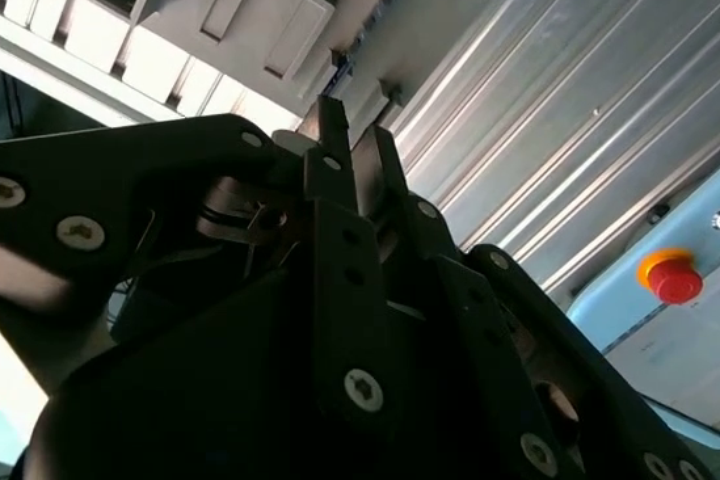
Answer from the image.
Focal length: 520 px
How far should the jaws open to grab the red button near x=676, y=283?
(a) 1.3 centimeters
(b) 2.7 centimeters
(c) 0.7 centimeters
(b) 2.7 centimeters
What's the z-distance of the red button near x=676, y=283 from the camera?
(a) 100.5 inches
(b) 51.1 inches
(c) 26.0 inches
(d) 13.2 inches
(d) 13.2 inches
